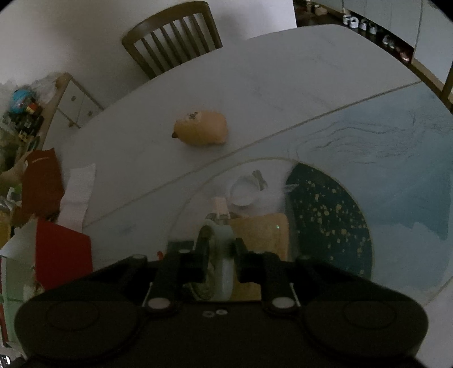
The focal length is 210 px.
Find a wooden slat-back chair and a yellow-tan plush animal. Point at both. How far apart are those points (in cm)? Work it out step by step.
Wooden slat-back chair: at (173, 36), depth ≈ 77.7 cm
Yellow-tan plush animal: at (202, 129), depth ≈ 24.8 cm
Gap across the image ≈ 69.1 cm
Depth gap = 77.7 - 24.8 = 52.9 cm
Straight-line distance = √(gap across the image² + depth gap²) = √(69.1² + 52.9²) = 87.0 cm
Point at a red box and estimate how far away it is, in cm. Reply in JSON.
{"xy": [62, 254], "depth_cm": 22.0}
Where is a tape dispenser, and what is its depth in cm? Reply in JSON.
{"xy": [224, 254], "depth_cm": 12.0}
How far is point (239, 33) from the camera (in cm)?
85.9
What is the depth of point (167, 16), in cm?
65.6
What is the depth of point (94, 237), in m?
0.286
